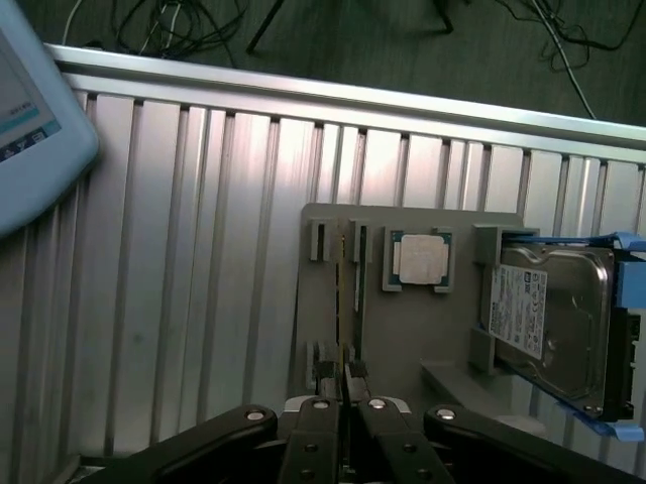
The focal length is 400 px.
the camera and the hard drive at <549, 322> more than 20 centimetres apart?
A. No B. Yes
B.
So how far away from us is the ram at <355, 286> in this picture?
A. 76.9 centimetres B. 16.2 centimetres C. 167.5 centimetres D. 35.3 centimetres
D.
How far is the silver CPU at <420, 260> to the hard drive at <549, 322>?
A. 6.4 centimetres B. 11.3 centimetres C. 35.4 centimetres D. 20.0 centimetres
B.
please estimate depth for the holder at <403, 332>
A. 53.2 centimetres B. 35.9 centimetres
B.
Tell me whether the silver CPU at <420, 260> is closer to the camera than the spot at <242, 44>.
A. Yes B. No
A.
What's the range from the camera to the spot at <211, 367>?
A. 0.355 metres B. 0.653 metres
A.
